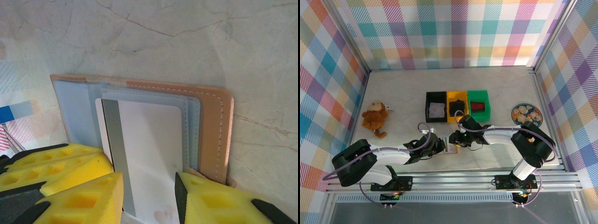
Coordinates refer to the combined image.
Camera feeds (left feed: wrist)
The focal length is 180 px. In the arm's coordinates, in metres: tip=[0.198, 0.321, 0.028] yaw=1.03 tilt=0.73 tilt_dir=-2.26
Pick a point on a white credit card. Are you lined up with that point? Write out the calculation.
White credit card: at (149, 140)
Where the gripper would land if lowered straight down: (162, 171)
Error right in the picture ≈ -0.008 m
Error up in the picture ≈ 0.016 m
Picture right, in the arm's axes = (cos(yaw), sin(yaw)) = (cos(1.03), sin(1.03)) = (0.515, 0.857)
Picture up, in the arm's axes = (-sin(yaw), cos(yaw)) = (-0.857, 0.515)
Move = error right × picture right + error up × picture up = -0.008 × (0.515, 0.857) + 0.016 × (-0.857, 0.515) = (-0.018, 0.001) m
New position = tip + move = (0.198, 0.321) + (-0.018, 0.001) = (0.180, 0.322) m
Length of the move = √((-0.018)² + 0.001²) = 0.018 m
Lined up (within 0.02 m)? 0.018 < 0.02, so yes
